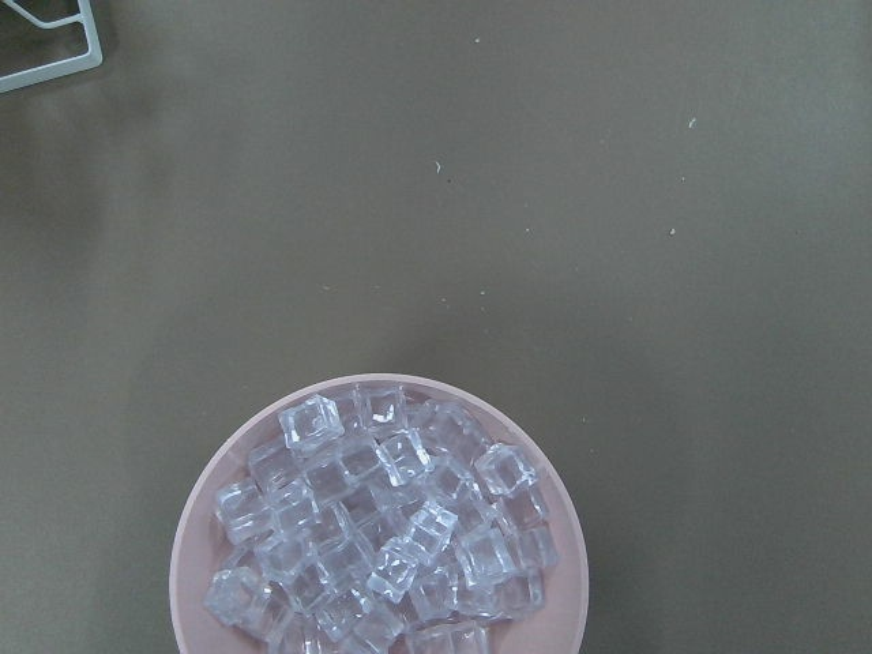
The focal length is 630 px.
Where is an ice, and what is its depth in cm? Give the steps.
Pixel: (504, 466)
Edges: (492, 447), (518, 490)
Size in pixels = sqrt((518 - 492)^2 + (490 - 447)^2) = 50 px
Actual size ≈ 2.6 cm
Depth = focal length * actual size / size in pixels = 630 * 2.6 / 50 = 32.8 cm
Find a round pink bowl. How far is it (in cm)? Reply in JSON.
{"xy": [552, 630], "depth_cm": 32.0}
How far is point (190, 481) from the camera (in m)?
0.40
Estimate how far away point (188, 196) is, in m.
0.40
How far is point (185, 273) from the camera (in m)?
0.40
